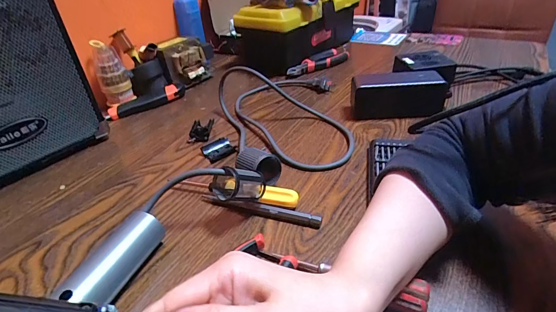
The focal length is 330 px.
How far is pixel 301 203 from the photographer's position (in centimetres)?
36.2

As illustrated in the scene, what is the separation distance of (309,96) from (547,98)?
386mm

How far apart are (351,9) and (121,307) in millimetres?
686

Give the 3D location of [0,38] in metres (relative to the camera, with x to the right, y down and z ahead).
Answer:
(-0.311, -0.132, 0.369)

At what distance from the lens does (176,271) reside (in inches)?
11.77

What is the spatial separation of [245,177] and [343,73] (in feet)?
1.331

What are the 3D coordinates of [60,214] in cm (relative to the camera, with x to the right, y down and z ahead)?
(-24.6, 6.7, 37.1)

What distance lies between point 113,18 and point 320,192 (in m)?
1.052

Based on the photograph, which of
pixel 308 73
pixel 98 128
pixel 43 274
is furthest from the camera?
pixel 308 73

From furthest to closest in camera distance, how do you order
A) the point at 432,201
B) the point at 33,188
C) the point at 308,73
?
the point at 308,73, the point at 33,188, the point at 432,201

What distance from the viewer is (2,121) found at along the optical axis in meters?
0.396

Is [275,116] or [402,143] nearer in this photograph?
[402,143]

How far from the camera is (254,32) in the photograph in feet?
2.123

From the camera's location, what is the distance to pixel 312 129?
1.591 feet

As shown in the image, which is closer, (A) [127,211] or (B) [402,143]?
(A) [127,211]

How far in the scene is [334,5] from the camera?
661 mm

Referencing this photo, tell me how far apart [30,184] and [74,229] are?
0.127 metres

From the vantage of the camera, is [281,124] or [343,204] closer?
[343,204]

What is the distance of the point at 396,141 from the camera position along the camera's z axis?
41.5 cm

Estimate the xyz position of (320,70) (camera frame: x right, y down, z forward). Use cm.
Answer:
(8.4, -16.9, 65.1)

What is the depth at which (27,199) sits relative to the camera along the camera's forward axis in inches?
15.54

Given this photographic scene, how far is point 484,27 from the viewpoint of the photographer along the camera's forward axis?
106.4 cm

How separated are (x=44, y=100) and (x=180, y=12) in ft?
1.279
